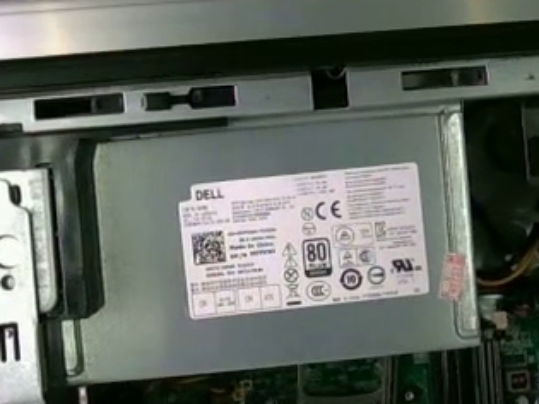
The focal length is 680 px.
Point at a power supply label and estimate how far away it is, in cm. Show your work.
Position in the image: (300, 237)
Endpoints: (184, 253), (425, 227)
Apparent span = √((425 − 184)² + (253 − 227)²) = 242 px
True span ≈ 7.8 cm
Distance from the camera = focal length × true span / apparent span = 680 × 7.8 / 242 = 21.9 cm
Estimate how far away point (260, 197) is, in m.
0.216
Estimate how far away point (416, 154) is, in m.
0.218
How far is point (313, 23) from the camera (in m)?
0.371
